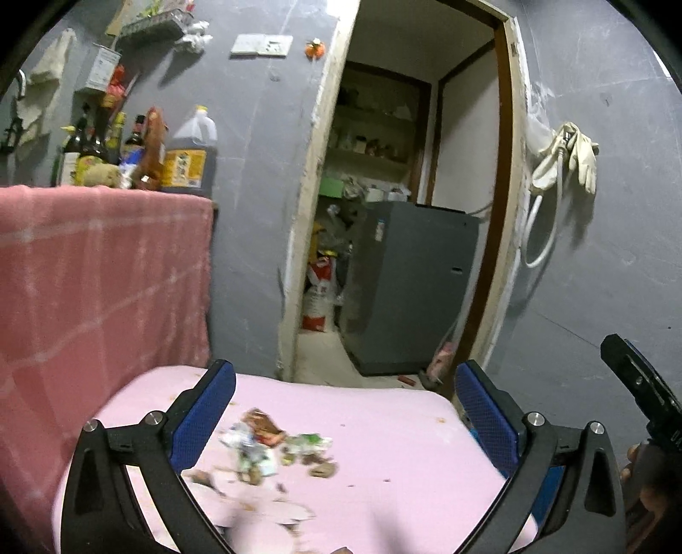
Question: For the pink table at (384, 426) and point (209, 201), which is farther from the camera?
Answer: point (209, 201)

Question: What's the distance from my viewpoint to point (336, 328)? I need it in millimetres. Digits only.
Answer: 1731

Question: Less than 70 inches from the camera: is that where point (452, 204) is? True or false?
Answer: True.

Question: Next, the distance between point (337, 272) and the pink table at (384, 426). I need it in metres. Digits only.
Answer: 1.450

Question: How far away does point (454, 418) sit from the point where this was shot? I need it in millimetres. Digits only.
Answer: 308

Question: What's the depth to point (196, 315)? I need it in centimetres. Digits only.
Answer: 52.2

